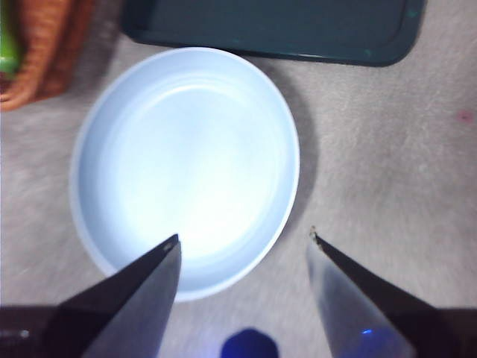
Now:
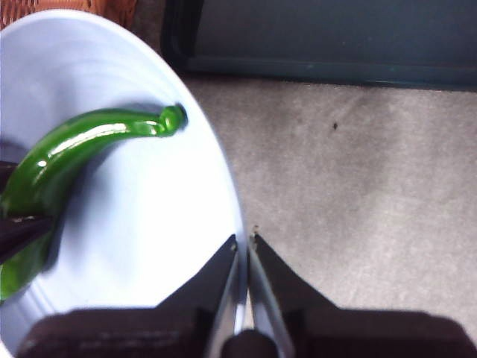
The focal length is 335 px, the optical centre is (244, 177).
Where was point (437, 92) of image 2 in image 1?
[319, 63]
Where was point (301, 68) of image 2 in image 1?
[231, 42]
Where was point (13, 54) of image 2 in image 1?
out of view
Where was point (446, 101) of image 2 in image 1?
[325, 69]
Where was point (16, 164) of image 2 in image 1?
out of view
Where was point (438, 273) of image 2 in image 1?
[315, 186]
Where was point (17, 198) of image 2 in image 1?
out of view
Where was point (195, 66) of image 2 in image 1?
[148, 37]
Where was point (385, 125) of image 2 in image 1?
[286, 85]
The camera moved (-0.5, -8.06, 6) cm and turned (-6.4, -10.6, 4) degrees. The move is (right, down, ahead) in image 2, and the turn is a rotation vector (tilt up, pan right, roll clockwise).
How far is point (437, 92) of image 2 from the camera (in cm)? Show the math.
Match in image 1: (319, 63)
Lens distortion: small
With the camera's turn undone = (319, 63) rotated by (6.4, 10.6, -4) degrees = (383, 3)
Shift in y = 3 − 92 = -89 px
Pixels from centre = 3 − 177 = -174 px
Depth = (focal length × move down − pixels from centre × move ahead) / shift = (335 × (-8.06) − (-174) × 6) / (-89) = (-2700.1 − (-1044)) / (-89) = -1656.1 / (-89) = 18.6 cm
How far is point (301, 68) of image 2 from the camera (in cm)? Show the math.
Match in image 1: (231, 42)
Lens distortion: small
With the camera's turn undone = (231, 42) rotated by (6.4, 10.6, -4) degrees = (283, -6)
Shift in y = -6 − 68 = -74 px
Pixels from centre = -6 − 177 = -183 px
Depth = (focal length × move down − pixels from centre × move ahead) / shift = (335 × (-8.06) − (-183) × 6) / (-74) = (-2700.1 − (-1098)) / (-74) = -1602.1 / (-74) = 21.6 cm
